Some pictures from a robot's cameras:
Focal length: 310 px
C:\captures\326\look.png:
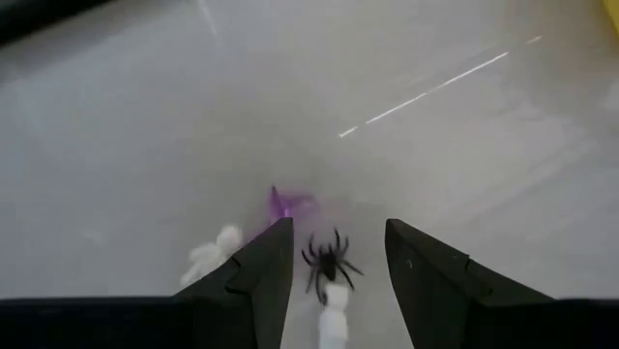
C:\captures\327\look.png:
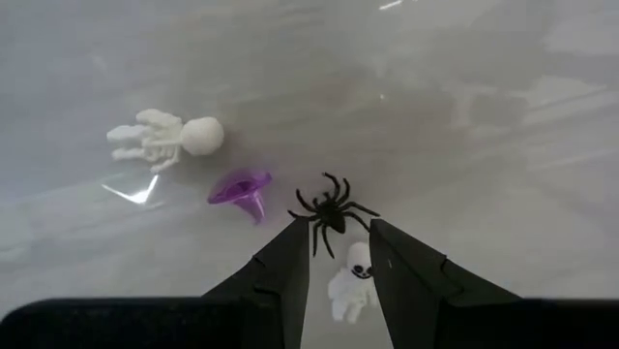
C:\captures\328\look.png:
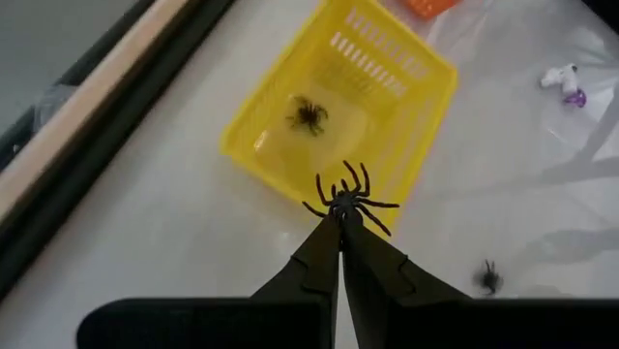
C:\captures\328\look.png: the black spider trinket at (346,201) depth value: 0.118 m.
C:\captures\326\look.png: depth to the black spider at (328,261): 0.164 m.
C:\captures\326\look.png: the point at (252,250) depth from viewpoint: 0.079 m.
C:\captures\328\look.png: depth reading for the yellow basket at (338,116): 0.255 m.
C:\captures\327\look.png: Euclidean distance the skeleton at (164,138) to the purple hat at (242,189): 0.032 m.
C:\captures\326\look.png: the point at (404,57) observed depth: 0.174 m.
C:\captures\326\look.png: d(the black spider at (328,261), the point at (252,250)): 0.091 m.
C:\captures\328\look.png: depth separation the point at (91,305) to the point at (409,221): 0.082 m.
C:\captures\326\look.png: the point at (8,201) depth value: 0.148 m.
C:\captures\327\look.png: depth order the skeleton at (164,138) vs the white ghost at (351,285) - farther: The white ghost.
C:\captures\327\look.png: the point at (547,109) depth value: 0.114 m.
